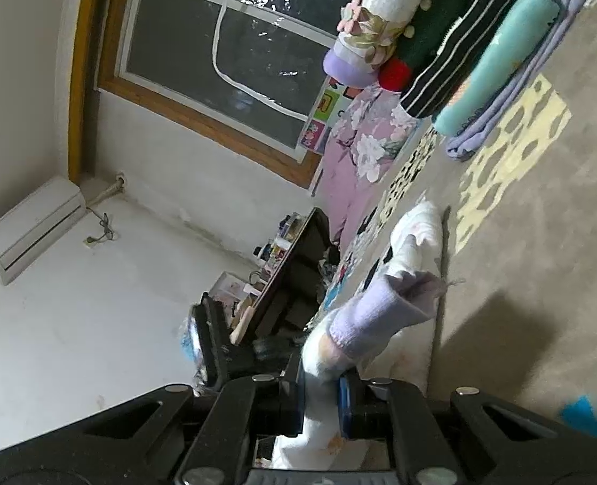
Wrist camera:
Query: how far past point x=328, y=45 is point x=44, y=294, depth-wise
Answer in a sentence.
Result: That's about 0.9ft.
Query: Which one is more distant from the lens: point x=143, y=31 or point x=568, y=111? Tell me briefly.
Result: Point x=143, y=31, by depth.
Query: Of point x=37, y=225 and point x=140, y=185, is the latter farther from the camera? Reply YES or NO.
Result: YES
